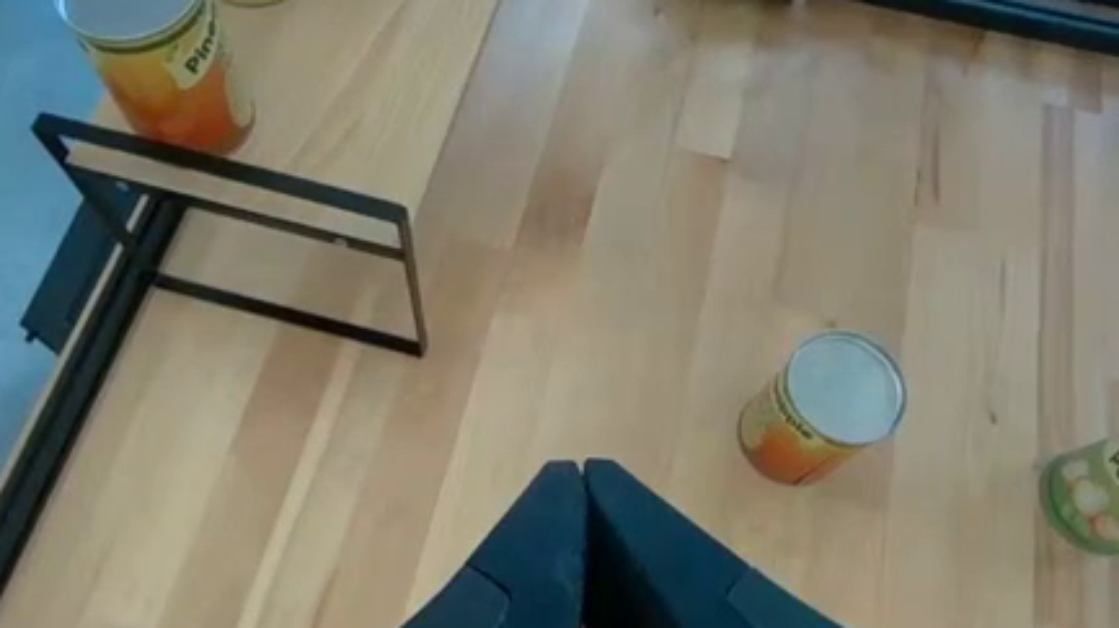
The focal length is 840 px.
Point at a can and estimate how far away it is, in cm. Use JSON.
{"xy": [830, 404], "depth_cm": 46.5}
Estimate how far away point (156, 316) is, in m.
0.58
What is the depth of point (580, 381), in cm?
57.1
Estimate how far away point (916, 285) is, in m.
0.60
